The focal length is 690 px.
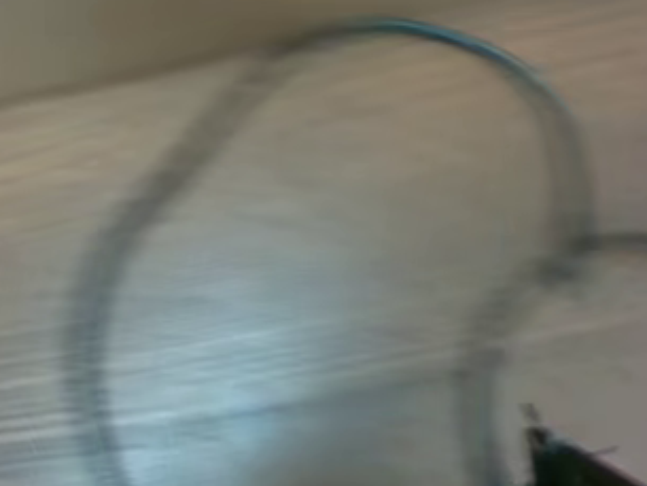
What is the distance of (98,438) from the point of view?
0.281 meters

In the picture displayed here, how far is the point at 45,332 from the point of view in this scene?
29.3 centimetres

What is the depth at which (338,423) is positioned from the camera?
0.956 feet

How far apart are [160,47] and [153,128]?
1.52 inches

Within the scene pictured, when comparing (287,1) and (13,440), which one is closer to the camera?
(13,440)

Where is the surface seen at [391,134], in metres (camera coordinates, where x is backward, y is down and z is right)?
(-0.333, -0.052, 0.031)

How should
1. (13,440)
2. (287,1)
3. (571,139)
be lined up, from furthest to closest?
1. (571,139)
2. (287,1)
3. (13,440)

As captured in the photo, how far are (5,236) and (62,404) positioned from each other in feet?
0.273

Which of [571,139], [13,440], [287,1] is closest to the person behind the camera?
[13,440]

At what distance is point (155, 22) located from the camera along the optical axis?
0.303 m

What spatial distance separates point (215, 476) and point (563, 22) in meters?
0.273

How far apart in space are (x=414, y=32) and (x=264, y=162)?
0.103m

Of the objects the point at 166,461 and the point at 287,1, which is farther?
the point at 287,1

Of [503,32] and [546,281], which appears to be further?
[503,32]

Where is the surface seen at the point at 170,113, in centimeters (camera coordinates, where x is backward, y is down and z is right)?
(-32.8, -6.3, -7.5)

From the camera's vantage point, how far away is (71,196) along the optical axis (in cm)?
31.2

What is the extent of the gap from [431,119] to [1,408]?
236mm

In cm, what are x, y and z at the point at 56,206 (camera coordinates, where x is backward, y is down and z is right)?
(-31.0, -1.7, -12.6)

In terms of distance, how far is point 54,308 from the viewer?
0.296 metres

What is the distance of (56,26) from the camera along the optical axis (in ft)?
0.934

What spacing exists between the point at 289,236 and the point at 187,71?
10.0cm

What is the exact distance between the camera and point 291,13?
326mm

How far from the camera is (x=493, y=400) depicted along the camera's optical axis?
299 millimetres
